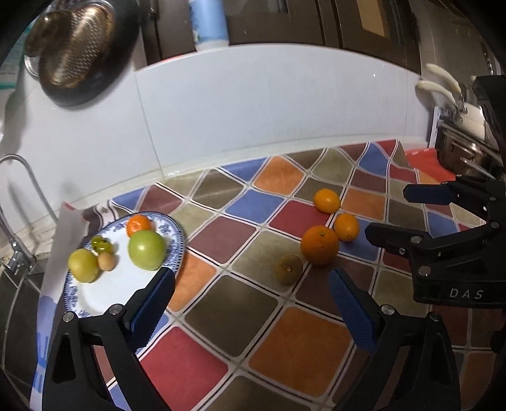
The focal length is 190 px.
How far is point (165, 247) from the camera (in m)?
0.212
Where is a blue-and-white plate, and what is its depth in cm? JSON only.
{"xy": [114, 287], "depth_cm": 19.1}
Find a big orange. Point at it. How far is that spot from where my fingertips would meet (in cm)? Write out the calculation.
Where the fingertips would meet: pixel (250, 265), depth: about 13.1 cm
Big orange: pixel (320, 242), depth: about 17.9 cm
Forward = object depth - fingertip depth = 17.9 - 13.1 = 4.8 cm
Right of the fingertips: about 6.8 cm
Down from the fingertips: about -0.9 cm
Straight-line distance = sqrt(forward^2 + right^2 + down^2) = sqrt(4.8^2 + 6.8^2 + (-0.9)^2) = 8.4 cm
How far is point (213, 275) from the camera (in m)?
0.200
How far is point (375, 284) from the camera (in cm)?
16.0
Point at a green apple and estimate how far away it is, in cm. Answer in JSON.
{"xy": [146, 246], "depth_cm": 19.2}
